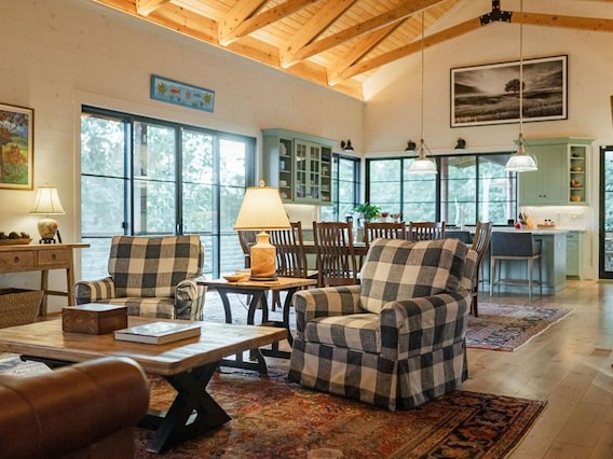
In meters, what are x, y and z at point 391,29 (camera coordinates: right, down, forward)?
(1.43, -3.37, 10.36)

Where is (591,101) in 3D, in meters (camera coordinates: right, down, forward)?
(4.60, -2.06, 9.90)

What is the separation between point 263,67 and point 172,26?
2.00 meters

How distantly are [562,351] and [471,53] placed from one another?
24.7 ft

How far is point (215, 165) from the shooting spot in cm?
821

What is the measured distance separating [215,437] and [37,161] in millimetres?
4076

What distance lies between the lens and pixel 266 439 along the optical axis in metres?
2.69

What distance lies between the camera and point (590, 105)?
390 inches

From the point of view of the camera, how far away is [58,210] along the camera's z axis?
223 inches

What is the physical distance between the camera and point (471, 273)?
3806 millimetres

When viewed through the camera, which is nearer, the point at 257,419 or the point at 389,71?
the point at 257,419

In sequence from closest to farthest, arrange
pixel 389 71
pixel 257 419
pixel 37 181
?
1. pixel 257 419
2. pixel 37 181
3. pixel 389 71

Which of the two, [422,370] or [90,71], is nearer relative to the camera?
[422,370]

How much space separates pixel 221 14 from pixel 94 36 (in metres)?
2.03

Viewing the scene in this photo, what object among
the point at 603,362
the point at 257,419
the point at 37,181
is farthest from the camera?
the point at 37,181

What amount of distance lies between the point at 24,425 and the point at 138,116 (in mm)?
6136

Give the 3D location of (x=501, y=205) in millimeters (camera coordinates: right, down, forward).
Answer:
(3387, -422, 10697)

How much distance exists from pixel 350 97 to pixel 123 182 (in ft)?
18.7

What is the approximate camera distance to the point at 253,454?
99.1 inches

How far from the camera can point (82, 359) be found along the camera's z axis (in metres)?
2.42

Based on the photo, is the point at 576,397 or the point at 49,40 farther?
the point at 49,40

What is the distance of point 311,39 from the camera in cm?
909

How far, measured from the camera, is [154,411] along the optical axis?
2960 millimetres
